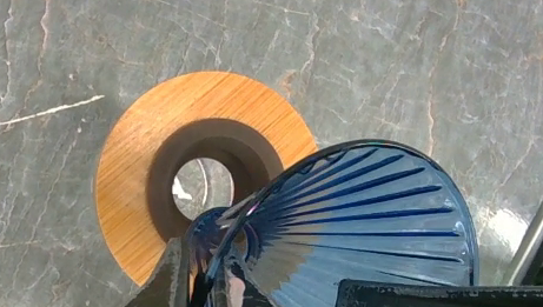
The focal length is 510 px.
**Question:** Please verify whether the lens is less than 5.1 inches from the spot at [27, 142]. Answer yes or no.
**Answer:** No.

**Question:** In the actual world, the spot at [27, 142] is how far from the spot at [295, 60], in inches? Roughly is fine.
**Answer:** 8 inches.

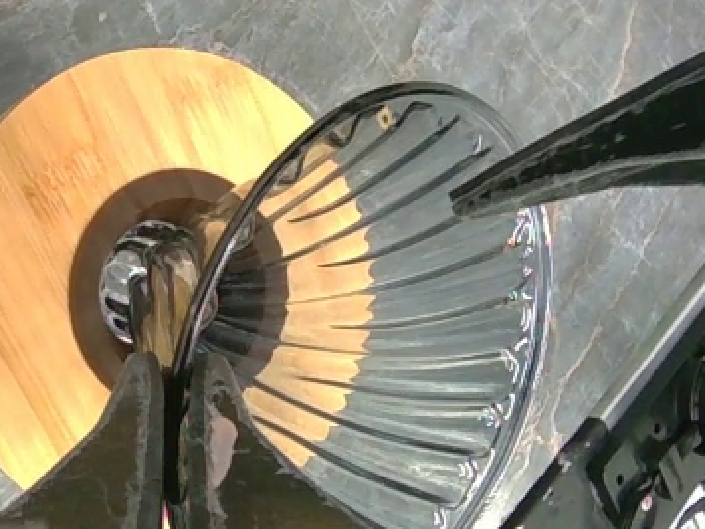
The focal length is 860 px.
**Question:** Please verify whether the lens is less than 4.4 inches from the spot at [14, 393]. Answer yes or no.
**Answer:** No.

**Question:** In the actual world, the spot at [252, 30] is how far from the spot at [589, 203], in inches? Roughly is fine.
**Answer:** 9 inches.

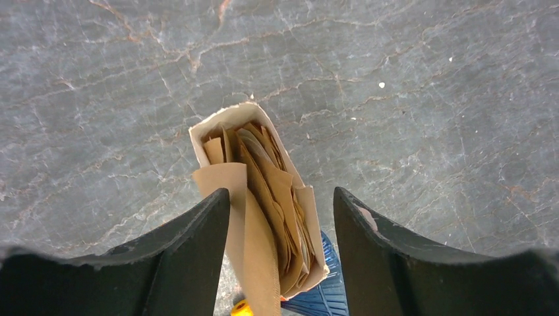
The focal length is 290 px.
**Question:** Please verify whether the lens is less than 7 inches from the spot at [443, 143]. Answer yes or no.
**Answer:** No.

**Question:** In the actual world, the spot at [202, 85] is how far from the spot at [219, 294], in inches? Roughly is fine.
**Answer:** 9 inches.

